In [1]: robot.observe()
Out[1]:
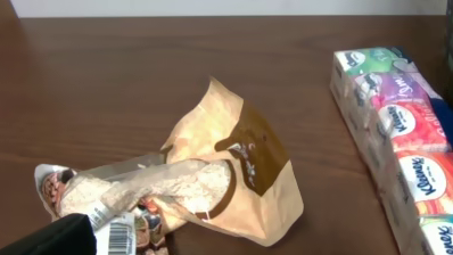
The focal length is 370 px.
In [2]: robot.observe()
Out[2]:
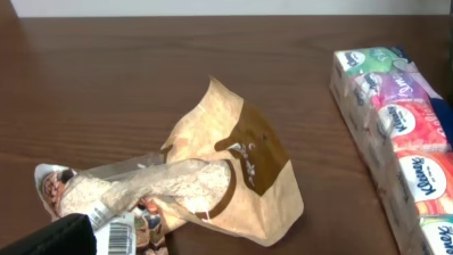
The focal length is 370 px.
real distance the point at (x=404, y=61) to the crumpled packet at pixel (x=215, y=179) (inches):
8.4
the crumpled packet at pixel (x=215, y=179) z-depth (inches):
11.0
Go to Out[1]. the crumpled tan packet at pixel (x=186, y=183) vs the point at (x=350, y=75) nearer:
crumpled tan packet at pixel (x=186, y=183)
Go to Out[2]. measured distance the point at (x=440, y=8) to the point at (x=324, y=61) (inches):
9.2
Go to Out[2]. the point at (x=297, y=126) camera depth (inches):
14.8
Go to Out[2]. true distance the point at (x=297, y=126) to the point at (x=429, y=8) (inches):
13.6
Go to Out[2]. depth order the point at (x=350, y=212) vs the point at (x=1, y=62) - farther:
point at (x=1, y=62)
